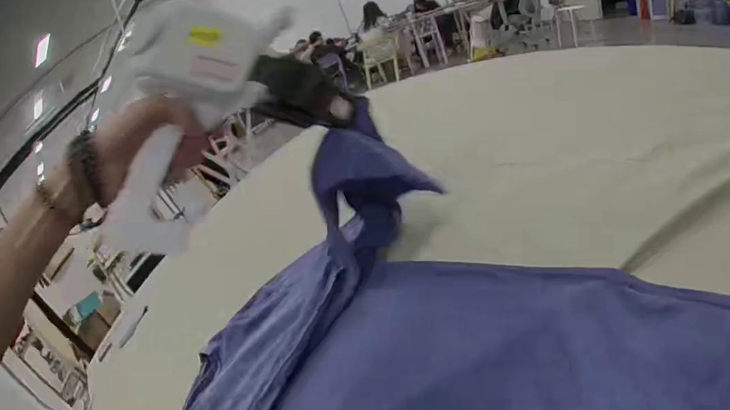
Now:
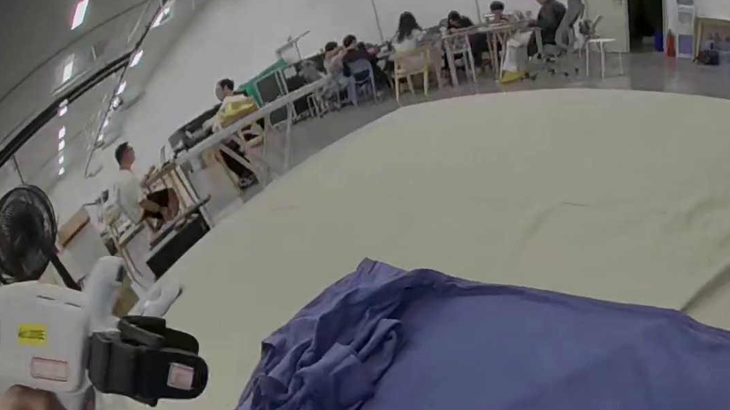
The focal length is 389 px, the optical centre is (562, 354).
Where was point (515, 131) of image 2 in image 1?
[466, 99]
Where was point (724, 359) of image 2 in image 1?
[676, 321]
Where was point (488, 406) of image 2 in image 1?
[392, 402]
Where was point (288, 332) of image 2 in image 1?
[221, 339]
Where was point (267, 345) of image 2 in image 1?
[204, 355]
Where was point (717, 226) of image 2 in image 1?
[674, 168]
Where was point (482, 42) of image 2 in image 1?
[450, 23]
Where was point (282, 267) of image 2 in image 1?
[228, 271]
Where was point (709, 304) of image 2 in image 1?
[661, 256]
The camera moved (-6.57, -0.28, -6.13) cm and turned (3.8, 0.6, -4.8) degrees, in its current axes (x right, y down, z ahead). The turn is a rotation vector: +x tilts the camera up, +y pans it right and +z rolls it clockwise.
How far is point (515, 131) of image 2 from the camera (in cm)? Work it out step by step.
In image 1: (466, 99)
Lens distortion: too large to triangulate
Depth ≈ 84.5 cm
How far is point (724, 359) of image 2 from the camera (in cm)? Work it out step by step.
In image 1: (676, 321)
Lens distortion: too large to triangulate
Depth ≈ 32.9 cm
